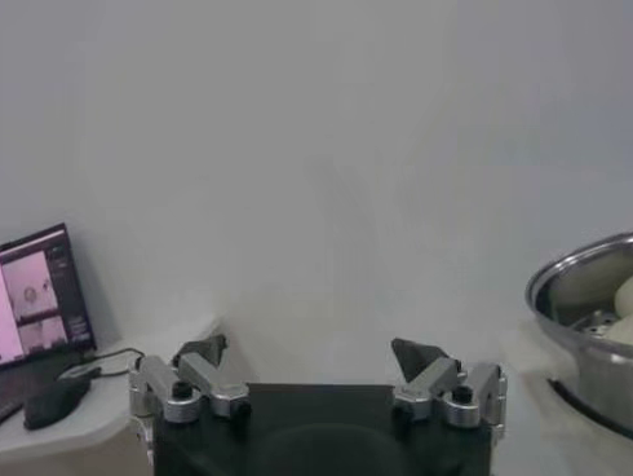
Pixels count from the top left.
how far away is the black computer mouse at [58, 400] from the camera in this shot 54.5 cm.
